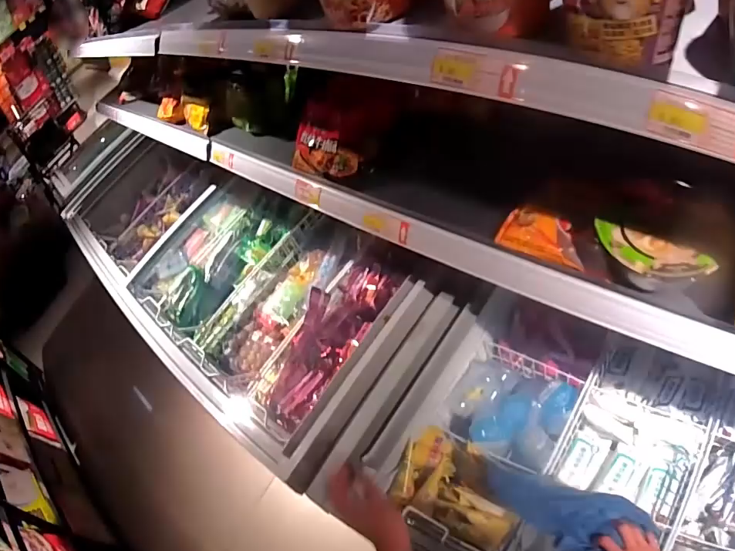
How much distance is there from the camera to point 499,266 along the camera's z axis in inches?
24.36

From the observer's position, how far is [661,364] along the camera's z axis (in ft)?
3.135

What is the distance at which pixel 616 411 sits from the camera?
0.909 metres

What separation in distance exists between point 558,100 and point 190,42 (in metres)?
0.694

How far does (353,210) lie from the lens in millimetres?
773

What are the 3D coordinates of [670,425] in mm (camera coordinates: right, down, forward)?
(639, 353, 855)

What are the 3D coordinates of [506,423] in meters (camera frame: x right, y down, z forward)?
(0.303, 0.348, 1.029)

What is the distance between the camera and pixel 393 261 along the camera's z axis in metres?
1.259

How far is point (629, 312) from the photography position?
51.9 cm

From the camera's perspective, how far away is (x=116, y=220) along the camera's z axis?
2040 millimetres

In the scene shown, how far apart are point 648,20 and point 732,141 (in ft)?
0.393

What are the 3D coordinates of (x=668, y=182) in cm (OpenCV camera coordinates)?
(42.1, -13.2, 56.5)

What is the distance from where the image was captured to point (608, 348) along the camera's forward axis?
97.5cm

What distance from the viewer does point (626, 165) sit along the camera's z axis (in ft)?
2.010
